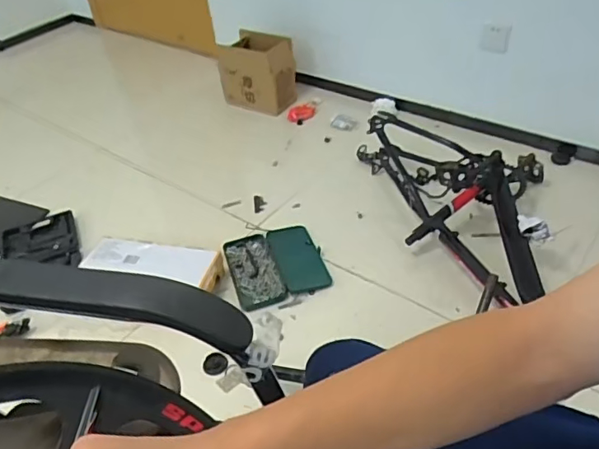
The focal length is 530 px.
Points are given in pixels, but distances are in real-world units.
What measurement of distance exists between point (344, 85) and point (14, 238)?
4.105ft

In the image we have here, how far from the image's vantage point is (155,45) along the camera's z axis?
2.157m

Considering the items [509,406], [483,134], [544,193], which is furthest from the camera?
[483,134]

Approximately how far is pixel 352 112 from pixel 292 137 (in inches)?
9.63

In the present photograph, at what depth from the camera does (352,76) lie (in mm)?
1893

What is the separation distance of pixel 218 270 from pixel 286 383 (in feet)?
1.239

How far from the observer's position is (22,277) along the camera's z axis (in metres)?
0.505

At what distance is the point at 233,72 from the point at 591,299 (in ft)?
5.713

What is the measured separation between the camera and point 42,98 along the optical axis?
2.023 metres

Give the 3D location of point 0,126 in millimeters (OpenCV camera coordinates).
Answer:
(-1161, -382, 2060)

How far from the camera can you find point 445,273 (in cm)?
150.9

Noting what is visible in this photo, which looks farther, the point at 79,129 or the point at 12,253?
the point at 79,129

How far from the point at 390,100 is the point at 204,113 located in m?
0.702

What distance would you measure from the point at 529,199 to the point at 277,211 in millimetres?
762

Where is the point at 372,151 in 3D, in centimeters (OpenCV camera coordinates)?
(23.8, -24.1, 172.3)

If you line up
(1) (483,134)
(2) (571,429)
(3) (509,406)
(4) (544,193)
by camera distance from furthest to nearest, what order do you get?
(1) (483,134) > (4) (544,193) > (2) (571,429) > (3) (509,406)

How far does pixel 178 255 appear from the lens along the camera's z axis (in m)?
1.402

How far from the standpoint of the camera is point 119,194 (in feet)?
5.596

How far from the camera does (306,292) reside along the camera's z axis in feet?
4.340

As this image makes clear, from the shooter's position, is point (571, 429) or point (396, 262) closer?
point (571, 429)

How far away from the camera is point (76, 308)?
0.501 m

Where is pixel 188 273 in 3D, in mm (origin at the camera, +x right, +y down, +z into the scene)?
(-296, 131, 1415)
